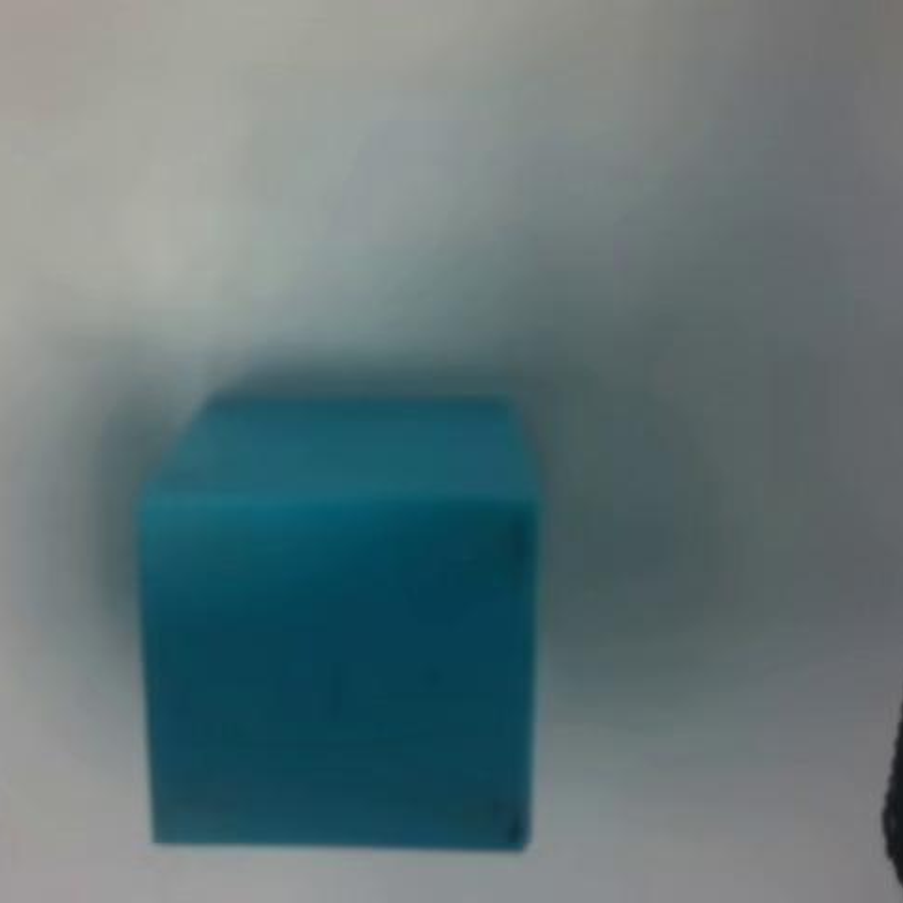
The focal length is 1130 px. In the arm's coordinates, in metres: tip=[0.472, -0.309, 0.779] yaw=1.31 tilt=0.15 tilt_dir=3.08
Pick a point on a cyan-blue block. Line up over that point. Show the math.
Cyan-blue block: pixel (337, 550)
Where the gripper would land: (412, 749)
Gap right in the picture ≈ -0.008 m
Gap up in the picture ≈ 0.023 m
Picture right, in the arm's axes = (cos(yaw), sin(yaw)) = (cos(1.31), sin(1.31)) = (0.258, 0.966)
Picture up, in the arm's axes = (-sin(yaw), cos(yaw)) = (-0.966, 0.258)
Move = gap right * picture right + gap up * picture up = -0.008 * (0.258, 0.966) + 0.023 * (-0.966, 0.258) = (-0.024, -0.002) m
Goal = tip + move = (0.472, -0.309) + (-0.024, -0.002) = (0.448, -0.311) m
Length of the move = sqrt((-0.024)^2 + (-0.002)^2) = 0.024 m
Lined up already (within 0.02 m)? 0.024 >= 0.02, so no
